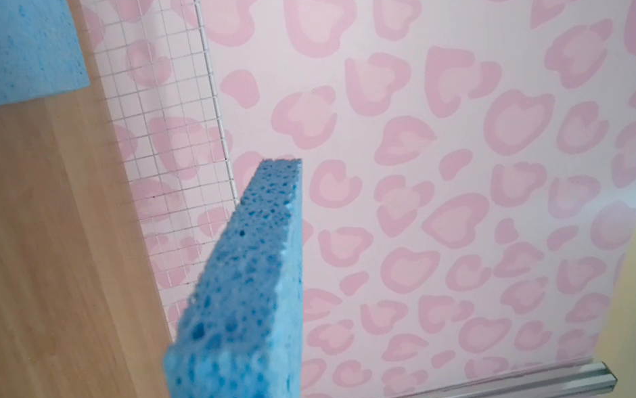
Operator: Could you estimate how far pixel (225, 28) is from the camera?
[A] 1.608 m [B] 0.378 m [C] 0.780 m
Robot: [B] 0.378 m
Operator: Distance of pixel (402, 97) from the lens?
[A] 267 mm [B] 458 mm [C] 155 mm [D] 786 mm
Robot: [B] 458 mm
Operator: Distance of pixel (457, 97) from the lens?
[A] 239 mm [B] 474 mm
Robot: [B] 474 mm
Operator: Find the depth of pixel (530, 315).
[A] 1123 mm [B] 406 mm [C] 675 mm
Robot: [C] 675 mm
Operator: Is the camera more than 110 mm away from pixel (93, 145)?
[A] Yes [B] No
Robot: [A] Yes
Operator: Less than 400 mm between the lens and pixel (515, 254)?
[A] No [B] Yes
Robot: [A] No
